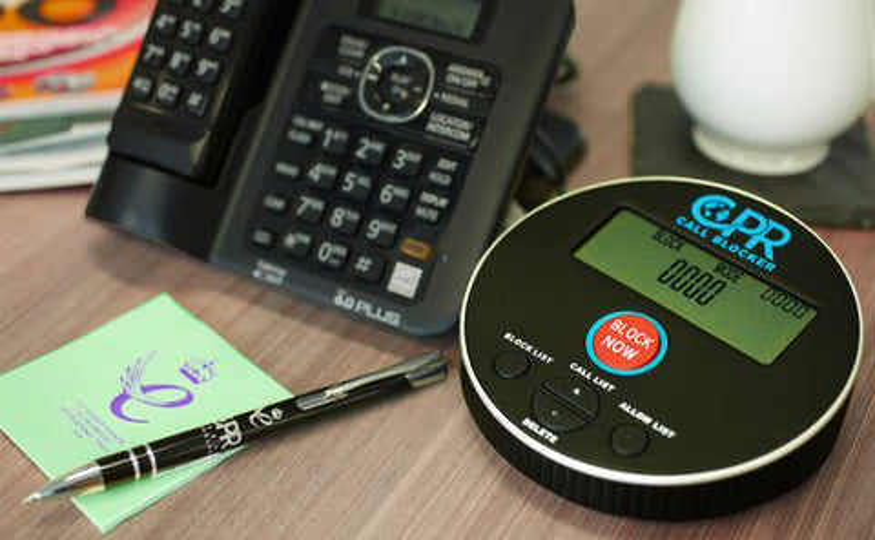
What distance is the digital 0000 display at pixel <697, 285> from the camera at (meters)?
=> 0.469 meters.
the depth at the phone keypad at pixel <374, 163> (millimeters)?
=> 507 millimeters.
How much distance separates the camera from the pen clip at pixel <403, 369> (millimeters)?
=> 480 millimeters.
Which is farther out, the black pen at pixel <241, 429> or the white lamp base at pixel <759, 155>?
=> The white lamp base.
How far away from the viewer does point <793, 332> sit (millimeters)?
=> 453 millimeters.
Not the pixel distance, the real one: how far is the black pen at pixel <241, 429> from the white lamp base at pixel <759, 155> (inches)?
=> 8.2 inches.
